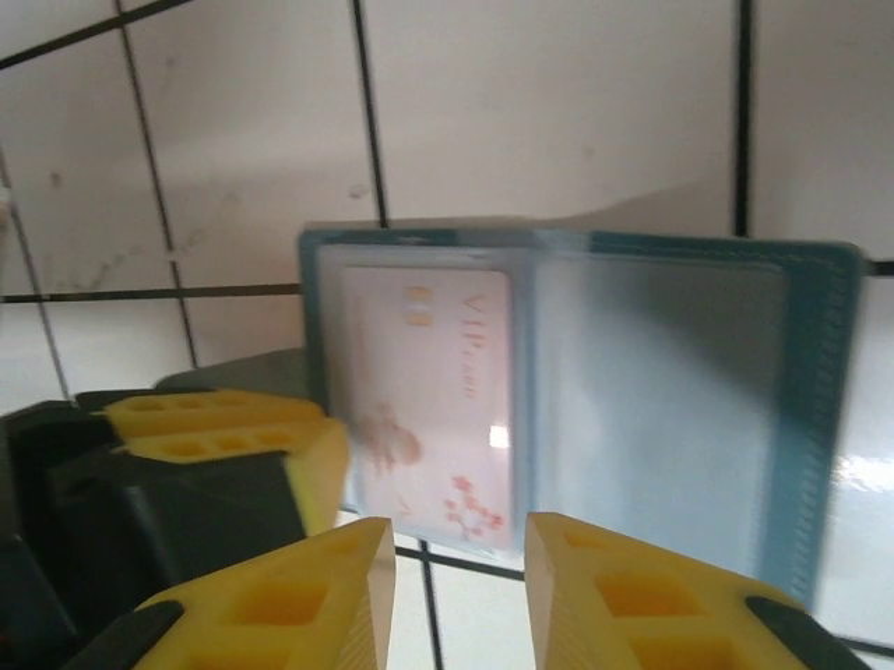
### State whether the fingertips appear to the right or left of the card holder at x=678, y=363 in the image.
left

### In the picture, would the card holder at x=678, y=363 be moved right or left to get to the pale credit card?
left

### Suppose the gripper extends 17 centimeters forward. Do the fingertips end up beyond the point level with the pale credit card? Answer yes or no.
yes

